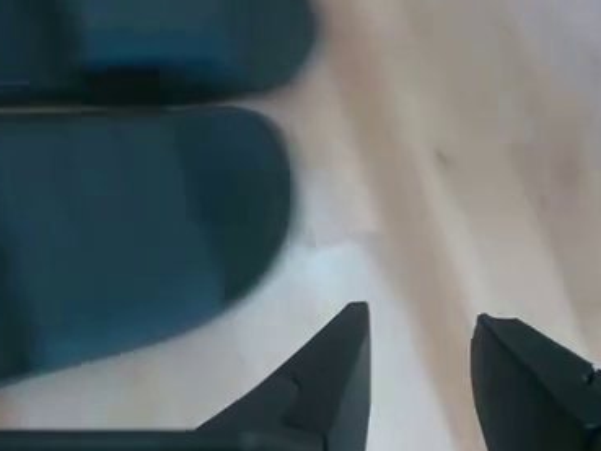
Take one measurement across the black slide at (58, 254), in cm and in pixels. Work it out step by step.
Actual size ≈ 9.0 cm
Edge pixels: (22, 116), (86, 360)
Apparent size = √((86 − 22)² + (360 − 116)²) = 252 px
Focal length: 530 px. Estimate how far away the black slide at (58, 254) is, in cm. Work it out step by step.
Distance from the camera = focal length × actual size / apparent size = 530 × 9.0 / 252 = 18.9 cm
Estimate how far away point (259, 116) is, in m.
0.254
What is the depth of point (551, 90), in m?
0.367
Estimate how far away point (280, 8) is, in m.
0.270
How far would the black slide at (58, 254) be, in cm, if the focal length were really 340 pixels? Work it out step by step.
Distance from the camera = focal length × actual size / apparent size = 340 × 9.0 / 252 = 12.1 cm
